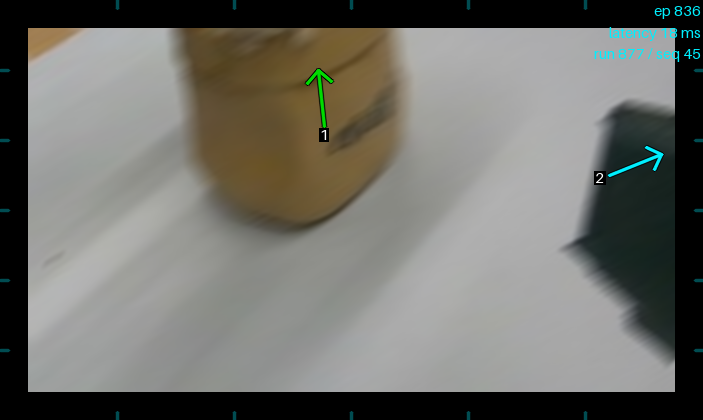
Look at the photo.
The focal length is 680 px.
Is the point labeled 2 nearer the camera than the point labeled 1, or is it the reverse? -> The point labeled 2 is in front.
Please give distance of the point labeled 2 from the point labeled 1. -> Roughly 13.5 centimetres in a straight line.
